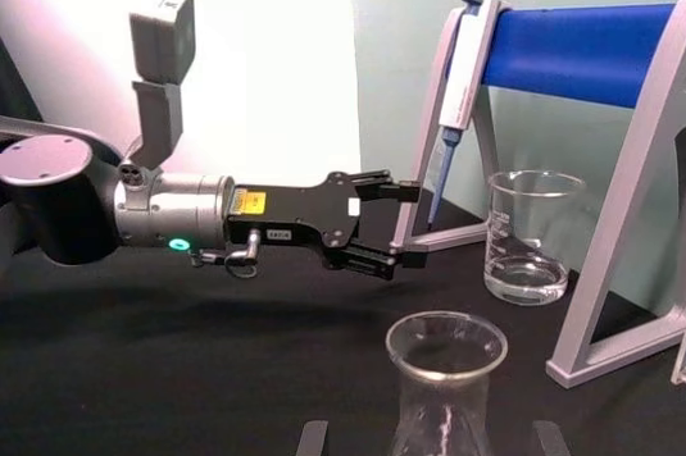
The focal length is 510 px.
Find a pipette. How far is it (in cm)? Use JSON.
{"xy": [477, 23], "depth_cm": 46.6}
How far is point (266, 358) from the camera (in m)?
0.430
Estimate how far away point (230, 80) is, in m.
0.977
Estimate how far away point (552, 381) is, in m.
0.402
